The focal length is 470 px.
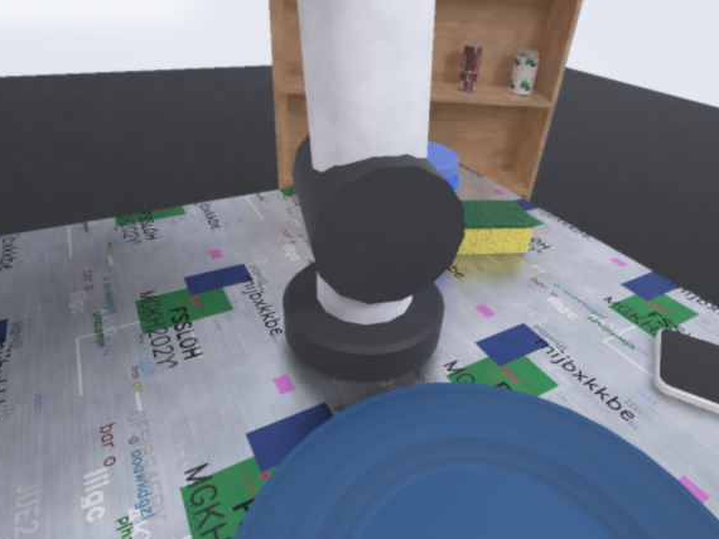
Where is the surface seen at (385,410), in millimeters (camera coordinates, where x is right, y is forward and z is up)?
(17, 299, -90)

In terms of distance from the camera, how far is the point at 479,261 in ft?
1.573

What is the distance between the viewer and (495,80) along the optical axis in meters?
1.497

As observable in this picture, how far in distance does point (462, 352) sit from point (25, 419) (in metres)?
0.301

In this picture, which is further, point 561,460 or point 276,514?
point 561,460

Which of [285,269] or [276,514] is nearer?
[276,514]

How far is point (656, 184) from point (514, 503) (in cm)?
266.8

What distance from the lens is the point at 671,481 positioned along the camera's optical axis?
0.860 ft

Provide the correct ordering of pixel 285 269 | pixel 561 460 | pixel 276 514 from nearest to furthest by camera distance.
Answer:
pixel 276 514, pixel 561 460, pixel 285 269

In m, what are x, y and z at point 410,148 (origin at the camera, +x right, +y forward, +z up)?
(0.030, 0.273, 0.071)

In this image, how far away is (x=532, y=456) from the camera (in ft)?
0.931

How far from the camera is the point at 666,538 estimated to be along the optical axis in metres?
0.243

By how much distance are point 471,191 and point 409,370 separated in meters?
0.354

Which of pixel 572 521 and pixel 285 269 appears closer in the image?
pixel 572 521

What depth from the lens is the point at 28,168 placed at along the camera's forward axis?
7.218ft

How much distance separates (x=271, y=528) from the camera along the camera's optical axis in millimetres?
238

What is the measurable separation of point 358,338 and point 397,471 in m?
0.090

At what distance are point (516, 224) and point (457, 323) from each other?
0.470 ft

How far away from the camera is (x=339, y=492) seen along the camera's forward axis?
0.260m

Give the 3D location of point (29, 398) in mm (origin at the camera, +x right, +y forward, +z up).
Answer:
(-218, 318, -85)

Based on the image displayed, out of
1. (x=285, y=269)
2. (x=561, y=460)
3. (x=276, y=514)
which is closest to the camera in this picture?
(x=276, y=514)

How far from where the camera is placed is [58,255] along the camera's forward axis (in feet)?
1.497

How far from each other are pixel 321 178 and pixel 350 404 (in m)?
0.154
